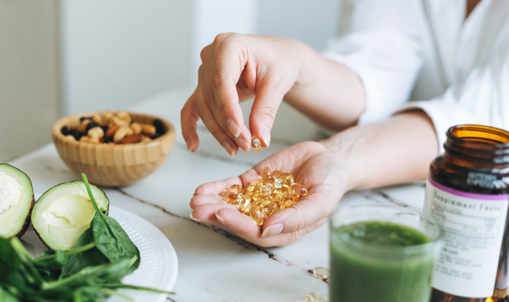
Find the distance between the halved avocado at x=65, y=213 and the camera. Answer in a sentence.
That's 68.4 centimeters.
If you measured from the camera, would the spot at x=501, y=46 or the spot at x=257, y=43 be closer? Answer in a sentence.
The spot at x=257, y=43 is closest.
For this image, determine the depth of the wooden bowl at x=112, y=154. Tell me briefly.
Depth: 81.2 centimeters.
Please tell me the depth of the spot at x=402, y=133 as seen from the camera. Answer in a sentence.
I'd estimate 91.0 centimeters.
Let me know the depth of the spot at x=402, y=125. Tell me briefly.
About 92.3 centimeters from the camera.
